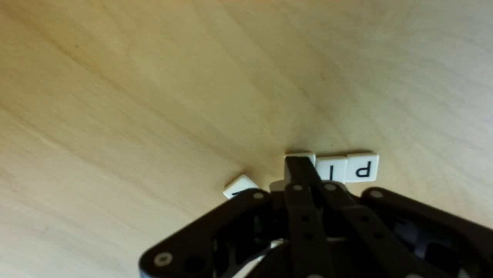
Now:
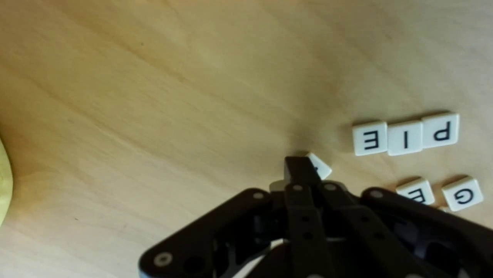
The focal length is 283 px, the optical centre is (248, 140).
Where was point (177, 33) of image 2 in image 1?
[115, 41]
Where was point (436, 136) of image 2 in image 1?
[358, 172]
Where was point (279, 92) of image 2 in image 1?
[217, 114]
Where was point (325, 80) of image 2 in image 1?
[262, 109]
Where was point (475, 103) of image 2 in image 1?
[394, 147]
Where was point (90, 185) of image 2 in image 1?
[9, 183]
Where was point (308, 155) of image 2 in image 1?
[241, 177]
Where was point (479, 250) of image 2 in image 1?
on the gripper
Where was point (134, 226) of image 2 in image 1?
[57, 229]
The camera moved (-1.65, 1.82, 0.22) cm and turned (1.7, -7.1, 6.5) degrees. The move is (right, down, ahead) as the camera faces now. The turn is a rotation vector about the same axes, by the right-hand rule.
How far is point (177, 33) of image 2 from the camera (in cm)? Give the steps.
Same point in image 1: (115, 41)
Lens distortion: small
Without the rotation = (115, 41) rotated by (-1.7, 7.1, -6.5) degrees = (147, 68)
Shift in y = 68 - 33 = 35 px
Pixels from centre = 68 - 140 = -72 px
Depth = (focal length × move down - pixels from centre × move ahead) / shift = (283 × 1.82 - (-72) × 0.22) / 35 = (515.06 - (-15.84)) / 35 = 530.9 / 35 = 15.2 cm
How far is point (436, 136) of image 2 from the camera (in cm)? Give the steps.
Same point in image 1: (358, 172)
Lens distortion: small
Without the rotation = (358, 172) rotated by (-1.7, 7.1, -6.5) degrees = (405, 167)
Shift in x = 405 - 436 = -31 px
Pixels from centre = 405 - 248 = 157 px
Depth = (focal length × move right - pixels from centre × move ahead) / shift = (283 × (-1.65) - 157 × 0.22) / (-31) = (-466.95 - 34.54) / (-31) = -501.49 / (-31) = 16.2 cm
